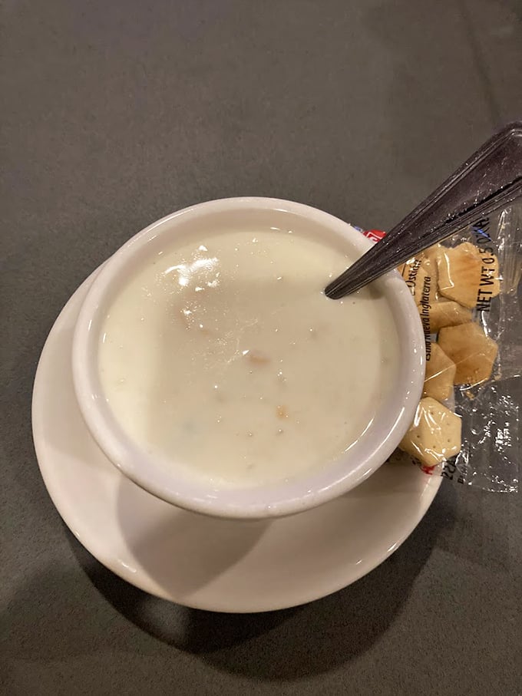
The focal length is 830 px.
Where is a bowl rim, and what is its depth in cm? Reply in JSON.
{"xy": [243, 497], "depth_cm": 24.0}
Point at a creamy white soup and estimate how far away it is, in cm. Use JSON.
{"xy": [246, 356], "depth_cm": 25.8}
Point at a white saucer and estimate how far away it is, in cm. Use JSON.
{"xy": [198, 538], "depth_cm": 27.9}
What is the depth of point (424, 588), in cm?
31.7
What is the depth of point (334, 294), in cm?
26.5
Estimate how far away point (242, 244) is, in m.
0.278
